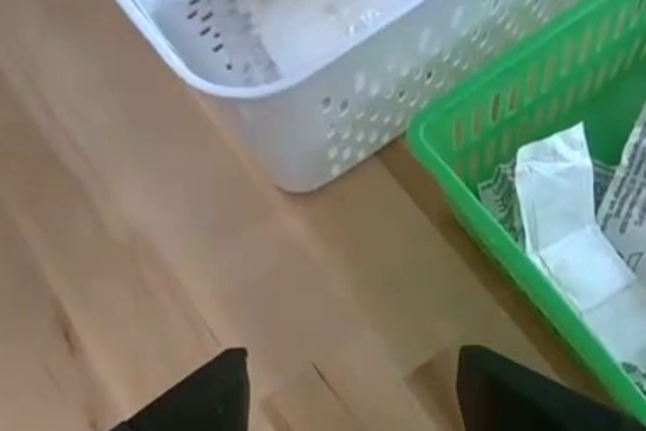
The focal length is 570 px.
[request] In gripper-forward terms, how far away is the green basket near (583, 70) from the tips?
[reply] 10.1 centimeters
[request] Is the green basket near (583, 70) to the gripper's left or to its right?
[reply] right
[request] If you want to line up with the white lattice basket near (310, 120), is it a left or a right move?
[reply] left
[request] how far sideways is the white plastic sachet near (571, 251) from the tool tip
[reply] right by 7.2 centimeters
[request] Approach-axis distance from fingertips to the white lattice basket near (310, 120), please.
[reply] 6.8 centimeters
[request] how far forward must the claw go to be level with the white plastic sachet near (571, 251)
[reply] 7.5 centimeters
[request] Hand frame: the white lattice basket near (310, 120)'s up/down offset from the tool axis?
[reply] up by 3.9 centimeters
